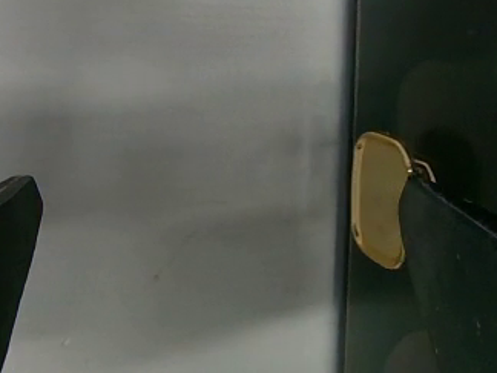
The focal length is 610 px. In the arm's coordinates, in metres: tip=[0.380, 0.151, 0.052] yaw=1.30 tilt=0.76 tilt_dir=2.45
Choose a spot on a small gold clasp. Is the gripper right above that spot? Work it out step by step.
Small gold clasp: at (379, 198)
Spot straight below the gripper: (160, 146)
Gap right in the image ≈ 0.056 m
Gap up in the image ≈ -0.012 m
Image right, in the arm's axes = (cos(yaw), sin(yaw)) = (cos(1.30), sin(1.30)) = (0.267, 0.964)
Image up, in the arm's axes = (-sin(yaw), cos(yaw)) = (-0.964, 0.267)
Move = gap right × image right + gap up × image up = 0.056 × (0.267, 0.964) + (-0.012) × (-0.964, 0.267) = (0.027, 0.051) m
Target = tip + move = (0.380, 0.151) + (0.027, 0.051) = (0.407, 0.202) m
Distance to move = √(0.027² + 0.051²) = 0.058 m
Lined up (within 0.02 m)? 0.058 ≥ 0.02, so no
